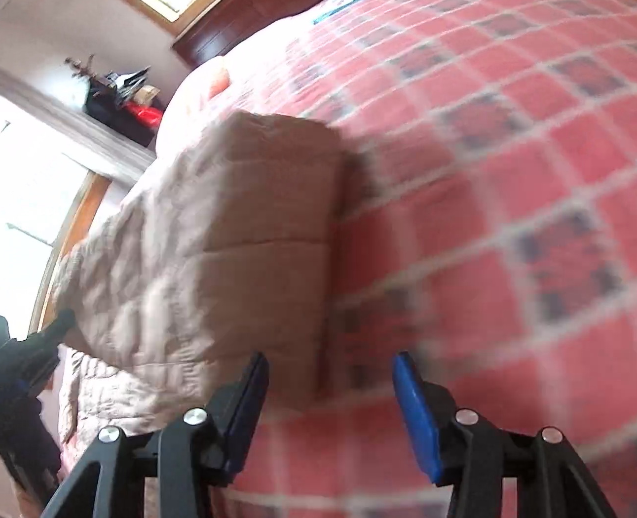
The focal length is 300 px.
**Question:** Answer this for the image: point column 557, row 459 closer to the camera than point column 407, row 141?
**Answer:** Yep.

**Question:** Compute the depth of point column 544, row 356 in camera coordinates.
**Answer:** 8.7 cm.

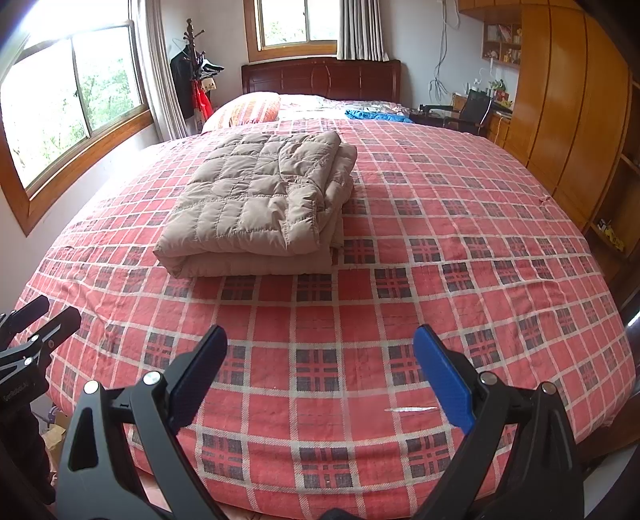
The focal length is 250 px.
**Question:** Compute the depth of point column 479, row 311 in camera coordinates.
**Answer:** 23.8 cm.

